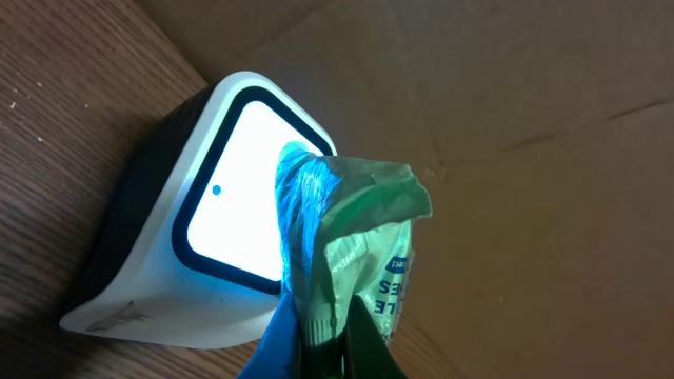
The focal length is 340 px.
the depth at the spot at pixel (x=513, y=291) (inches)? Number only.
13.3
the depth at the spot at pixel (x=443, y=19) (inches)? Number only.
7.4
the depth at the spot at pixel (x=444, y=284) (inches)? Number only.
14.1
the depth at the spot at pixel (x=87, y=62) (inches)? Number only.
7.1
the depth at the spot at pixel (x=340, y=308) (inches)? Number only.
3.2
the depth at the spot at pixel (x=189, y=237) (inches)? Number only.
5.0
